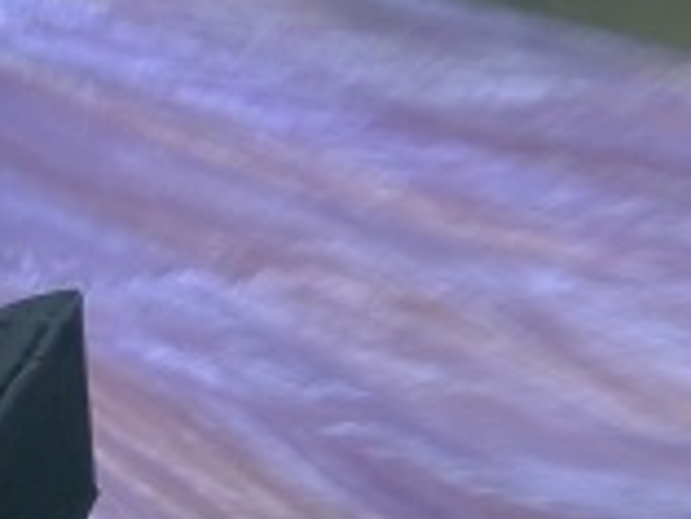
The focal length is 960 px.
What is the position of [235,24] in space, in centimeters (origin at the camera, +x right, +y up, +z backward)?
(-2.7, 5.8, -23.5)

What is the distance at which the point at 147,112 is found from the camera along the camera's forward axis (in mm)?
216

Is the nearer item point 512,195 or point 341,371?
point 341,371

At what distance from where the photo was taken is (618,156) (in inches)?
8.52

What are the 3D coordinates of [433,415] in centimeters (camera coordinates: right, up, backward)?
(1.6, -2.9, -17.6)

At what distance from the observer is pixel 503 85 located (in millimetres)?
225

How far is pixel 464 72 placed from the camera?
227 mm

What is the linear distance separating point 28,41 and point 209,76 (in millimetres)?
45

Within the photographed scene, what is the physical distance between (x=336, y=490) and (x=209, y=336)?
39 mm

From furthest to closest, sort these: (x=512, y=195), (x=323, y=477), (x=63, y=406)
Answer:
(x=512, y=195) > (x=323, y=477) > (x=63, y=406)

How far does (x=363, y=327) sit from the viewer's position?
0.187m

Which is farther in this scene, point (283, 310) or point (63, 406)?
point (283, 310)

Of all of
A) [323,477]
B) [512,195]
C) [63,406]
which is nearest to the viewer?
[63,406]

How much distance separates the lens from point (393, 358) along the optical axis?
0.183 metres

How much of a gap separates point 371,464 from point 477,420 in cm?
2.2

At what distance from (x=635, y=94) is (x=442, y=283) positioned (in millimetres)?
74

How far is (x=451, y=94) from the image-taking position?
0.224 metres

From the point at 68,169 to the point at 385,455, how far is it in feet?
0.305

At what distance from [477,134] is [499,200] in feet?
0.063

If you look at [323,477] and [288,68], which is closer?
[323,477]

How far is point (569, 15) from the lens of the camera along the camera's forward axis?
0.224m

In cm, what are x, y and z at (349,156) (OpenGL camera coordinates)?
(0.1, 2.3, -21.2)

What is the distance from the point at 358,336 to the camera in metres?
0.186
